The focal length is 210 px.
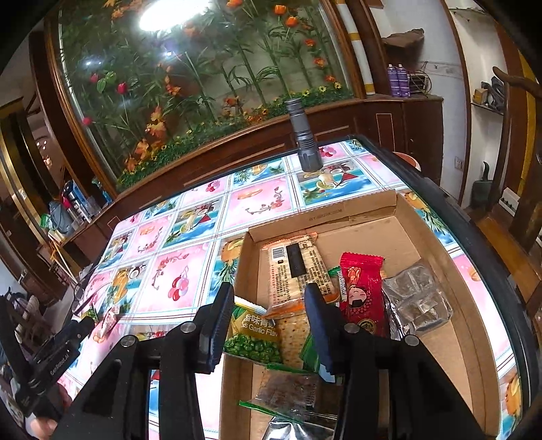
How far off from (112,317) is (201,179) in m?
1.08

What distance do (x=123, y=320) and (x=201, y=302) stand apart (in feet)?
0.55

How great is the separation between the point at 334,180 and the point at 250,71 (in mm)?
1050

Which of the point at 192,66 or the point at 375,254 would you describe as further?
the point at 192,66

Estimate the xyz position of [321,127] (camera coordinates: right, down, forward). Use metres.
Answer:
(0.321, -0.631, 1.089)

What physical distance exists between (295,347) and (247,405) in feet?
0.22

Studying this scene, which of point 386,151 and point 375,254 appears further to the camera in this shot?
point 386,151

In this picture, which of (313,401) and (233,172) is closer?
(313,401)

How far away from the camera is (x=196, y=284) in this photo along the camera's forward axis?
0.28 metres

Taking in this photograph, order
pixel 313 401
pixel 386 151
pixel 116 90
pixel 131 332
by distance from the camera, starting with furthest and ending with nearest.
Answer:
pixel 116 90 → pixel 386 151 → pixel 131 332 → pixel 313 401

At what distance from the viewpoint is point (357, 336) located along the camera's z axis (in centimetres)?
6.8

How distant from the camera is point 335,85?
3.165 feet

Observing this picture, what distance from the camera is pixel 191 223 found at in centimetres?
41.5

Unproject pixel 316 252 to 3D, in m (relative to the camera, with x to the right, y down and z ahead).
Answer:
(0.050, 0.019, 0.210)

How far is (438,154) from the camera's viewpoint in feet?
3.41

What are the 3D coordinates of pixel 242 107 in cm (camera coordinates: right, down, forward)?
(-15.2, -74.4, 106.0)

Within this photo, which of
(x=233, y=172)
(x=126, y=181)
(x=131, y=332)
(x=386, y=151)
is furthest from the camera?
(x=126, y=181)

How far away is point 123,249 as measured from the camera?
460mm

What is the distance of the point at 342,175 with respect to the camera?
363 millimetres

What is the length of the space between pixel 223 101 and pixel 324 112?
1.942 feet

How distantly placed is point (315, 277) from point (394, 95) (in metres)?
1.36

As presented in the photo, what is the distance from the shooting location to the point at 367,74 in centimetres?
95.3

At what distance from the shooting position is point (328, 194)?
0.33m
